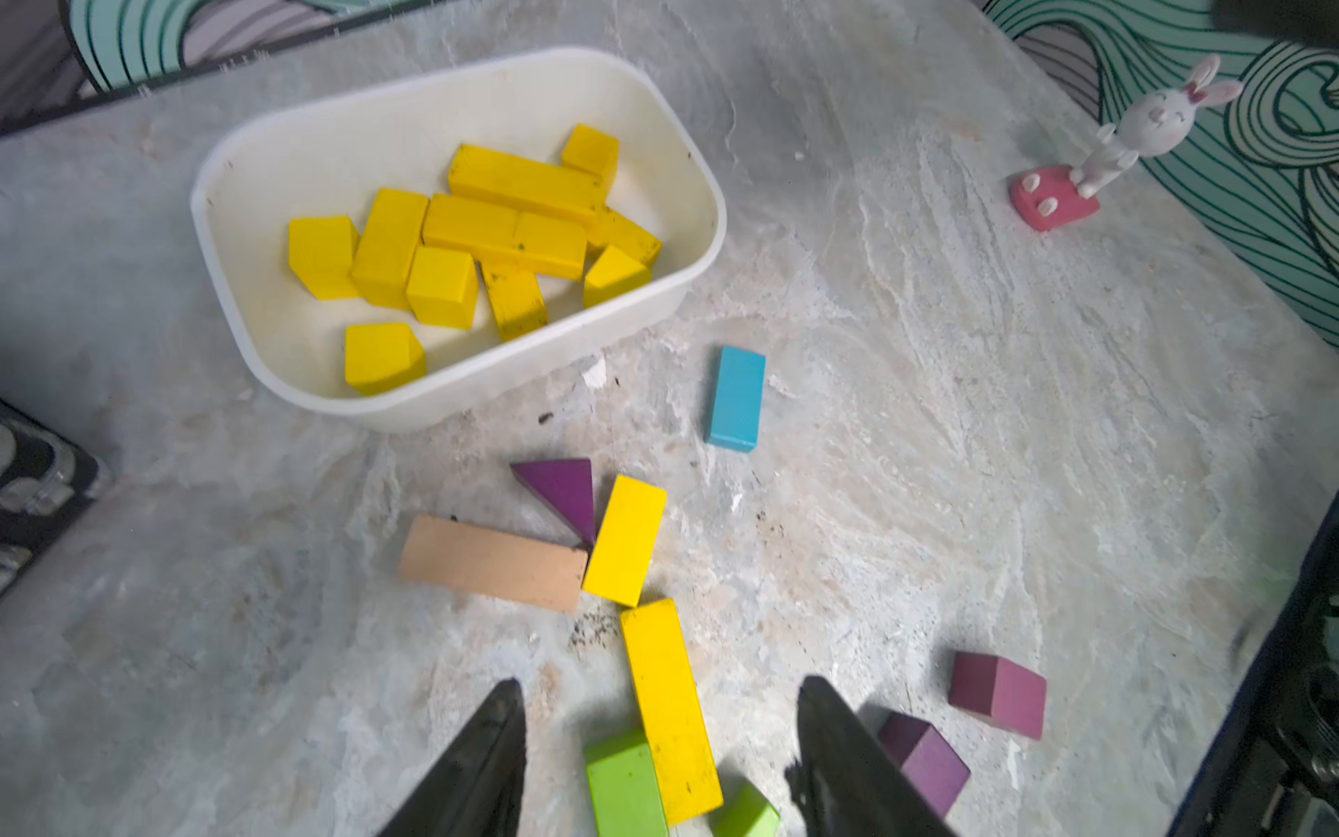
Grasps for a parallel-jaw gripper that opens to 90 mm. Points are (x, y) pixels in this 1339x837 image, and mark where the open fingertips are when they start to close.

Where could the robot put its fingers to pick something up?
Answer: [[974, 640], [997, 741]]

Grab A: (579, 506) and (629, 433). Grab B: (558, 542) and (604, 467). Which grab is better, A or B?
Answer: B

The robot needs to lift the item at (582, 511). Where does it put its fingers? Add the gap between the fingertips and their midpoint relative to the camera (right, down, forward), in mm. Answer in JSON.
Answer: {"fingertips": [[538, 530], [601, 457]], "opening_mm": 51, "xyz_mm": [-50, 34, 262]}

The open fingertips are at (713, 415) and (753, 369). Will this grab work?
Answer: No

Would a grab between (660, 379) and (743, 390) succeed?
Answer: No

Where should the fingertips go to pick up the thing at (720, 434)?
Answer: [[693, 391], [771, 412]]

